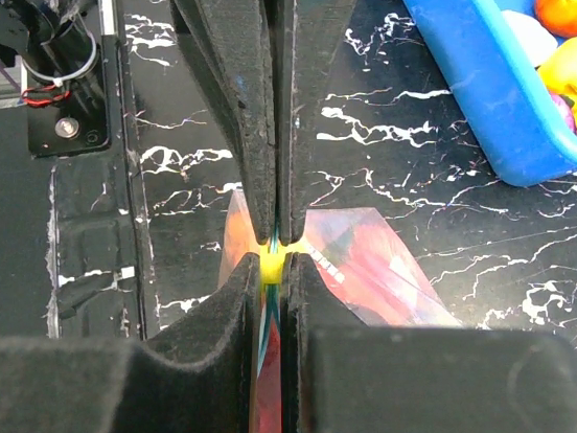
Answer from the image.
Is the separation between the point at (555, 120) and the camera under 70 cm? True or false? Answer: true
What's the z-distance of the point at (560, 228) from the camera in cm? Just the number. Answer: 41.9
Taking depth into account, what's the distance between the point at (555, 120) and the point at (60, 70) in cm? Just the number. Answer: 40.2
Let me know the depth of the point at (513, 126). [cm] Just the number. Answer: 36.7
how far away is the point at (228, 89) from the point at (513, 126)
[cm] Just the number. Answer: 32.6
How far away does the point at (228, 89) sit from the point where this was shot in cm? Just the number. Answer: 11.4
